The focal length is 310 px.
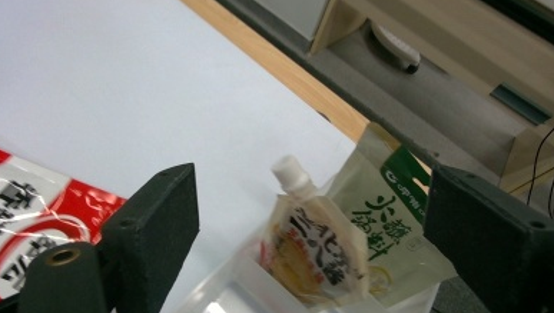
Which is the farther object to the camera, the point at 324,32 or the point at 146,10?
the point at 324,32

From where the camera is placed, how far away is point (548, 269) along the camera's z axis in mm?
61

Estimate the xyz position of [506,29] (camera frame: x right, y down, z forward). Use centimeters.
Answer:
(80.7, -44.9, 107.3)

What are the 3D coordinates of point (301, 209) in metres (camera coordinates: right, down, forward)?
(0.016, 0.035, 0.202)

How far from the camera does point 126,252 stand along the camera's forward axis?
0.064 m

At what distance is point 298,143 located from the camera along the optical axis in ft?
1.396

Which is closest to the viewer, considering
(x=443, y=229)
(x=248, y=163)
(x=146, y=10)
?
(x=443, y=229)

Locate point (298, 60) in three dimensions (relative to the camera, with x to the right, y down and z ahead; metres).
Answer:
(0.112, -0.491, 1.598)

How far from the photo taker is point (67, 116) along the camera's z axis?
357mm

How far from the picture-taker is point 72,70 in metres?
0.396

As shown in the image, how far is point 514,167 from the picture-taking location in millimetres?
1418

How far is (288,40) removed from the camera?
5.492 feet

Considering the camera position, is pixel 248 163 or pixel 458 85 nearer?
pixel 248 163

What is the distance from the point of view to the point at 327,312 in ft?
0.991

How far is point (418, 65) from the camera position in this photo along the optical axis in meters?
1.788

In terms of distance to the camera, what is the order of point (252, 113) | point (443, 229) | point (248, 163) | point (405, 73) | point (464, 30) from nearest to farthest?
point (443, 229)
point (248, 163)
point (252, 113)
point (464, 30)
point (405, 73)

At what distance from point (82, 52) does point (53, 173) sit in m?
0.194

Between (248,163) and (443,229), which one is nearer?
(443,229)

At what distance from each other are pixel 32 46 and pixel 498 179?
1756 millimetres

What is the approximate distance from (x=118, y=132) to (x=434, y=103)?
171.4 centimetres

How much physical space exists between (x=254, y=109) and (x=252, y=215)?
0.536ft

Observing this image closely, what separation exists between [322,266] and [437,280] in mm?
107

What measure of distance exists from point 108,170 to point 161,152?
0.058 m
